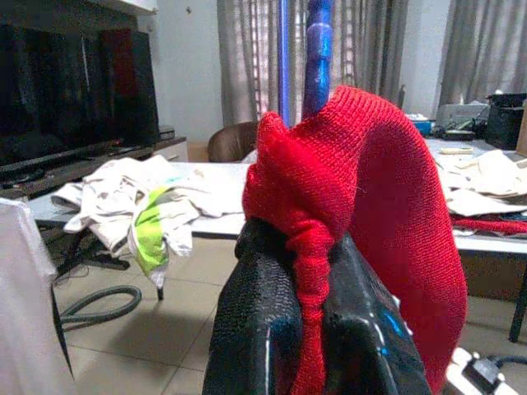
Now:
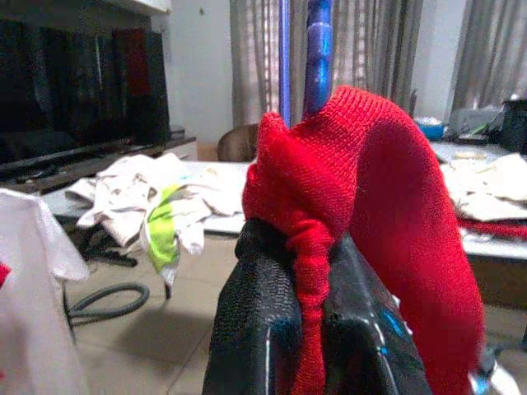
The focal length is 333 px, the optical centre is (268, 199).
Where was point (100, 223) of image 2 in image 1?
[87, 227]
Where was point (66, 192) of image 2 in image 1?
[52, 197]
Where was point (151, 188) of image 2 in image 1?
[138, 191]
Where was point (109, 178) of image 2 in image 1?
[96, 182]
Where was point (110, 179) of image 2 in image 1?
[97, 183]
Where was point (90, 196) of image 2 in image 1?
[77, 200]
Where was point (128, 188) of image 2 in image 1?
[115, 191]
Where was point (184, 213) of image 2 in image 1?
[171, 216]
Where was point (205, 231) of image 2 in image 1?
[193, 233]
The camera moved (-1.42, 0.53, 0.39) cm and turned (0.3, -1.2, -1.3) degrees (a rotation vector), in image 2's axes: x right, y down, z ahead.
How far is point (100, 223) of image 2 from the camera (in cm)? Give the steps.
Same point in image 1: (87, 227)
Lens distortion: small
Without the rotation = (87, 227) rotated by (-0.3, 1.2, 1.3) degrees = (95, 224)
Parallax in x = 95 − 100 = -5 px, too small to triangulate
Depth by eye ≈ 83.3 cm
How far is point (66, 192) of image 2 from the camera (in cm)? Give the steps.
Same point in image 1: (52, 197)
Lens distortion: small
Without the rotation = (52, 197) rotated by (-0.3, 1.2, 1.3) degrees = (62, 194)
Parallax in x = 62 − 66 = -4 px, too small to triangulate
Depth by eye ≈ 86.3 cm
